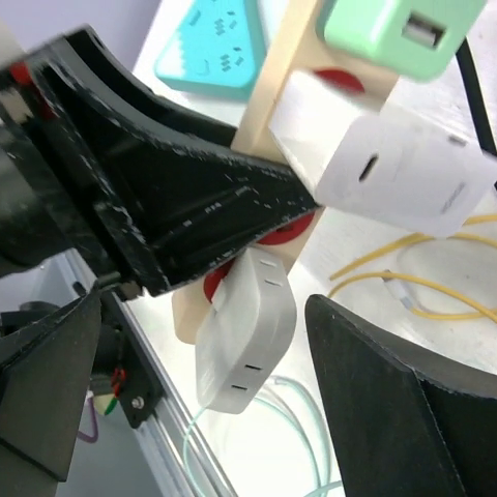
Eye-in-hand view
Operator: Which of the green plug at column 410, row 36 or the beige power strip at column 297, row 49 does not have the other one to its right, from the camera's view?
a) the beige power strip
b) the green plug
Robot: b) the green plug
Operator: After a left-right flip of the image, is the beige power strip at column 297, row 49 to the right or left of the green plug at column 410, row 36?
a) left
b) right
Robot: b) right
